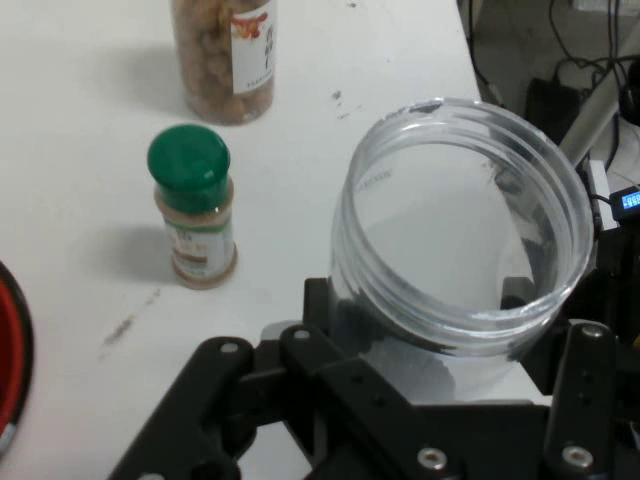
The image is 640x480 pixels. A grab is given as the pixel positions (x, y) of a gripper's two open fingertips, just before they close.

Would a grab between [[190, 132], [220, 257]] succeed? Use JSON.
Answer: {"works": true}

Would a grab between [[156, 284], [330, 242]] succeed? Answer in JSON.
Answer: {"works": false, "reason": "misses"}

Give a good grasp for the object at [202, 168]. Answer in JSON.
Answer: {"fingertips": [[131, 202], [255, 186]]}

